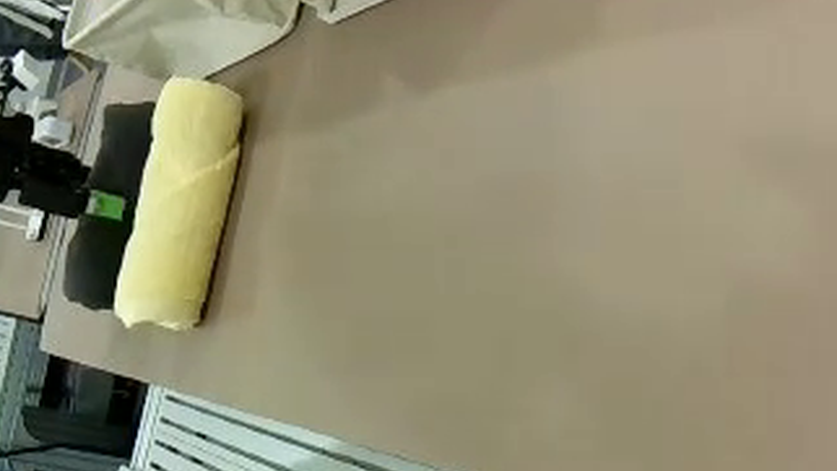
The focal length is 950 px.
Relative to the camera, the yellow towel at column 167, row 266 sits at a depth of 777mm.
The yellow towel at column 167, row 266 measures 76mm across.
